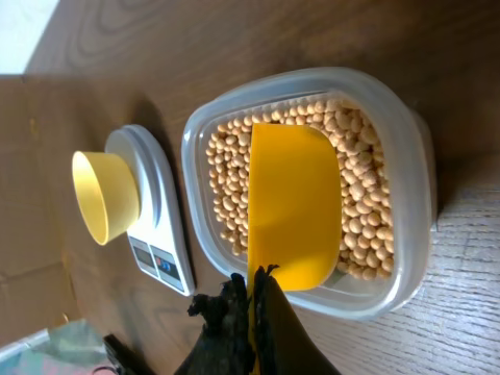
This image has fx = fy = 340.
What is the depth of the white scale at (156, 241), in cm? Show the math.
Physical size: about 22.0 cm
Edge pixels: (129, 125), (171, 288)
Size in pixels = sqrt((171 - 129)^2 + (288 - 125)^2) = 168 px
Distance from the camera = focal length * physical size / size in pixels = 340 * 22.0 / 168 = 44.5 cm
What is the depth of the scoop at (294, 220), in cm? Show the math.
Physical size: about 5.9 cm
Edge pixels: (294, 126), (294, 290)
Size in pixels = 290 - 126 = 164 px
Distance from the camera = focal length * physical size / size in pixels = 340 * 5.9 / 164 = 12.2 cm
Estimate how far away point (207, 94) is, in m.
0.327
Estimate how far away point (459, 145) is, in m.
0.172
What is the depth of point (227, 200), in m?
0.241
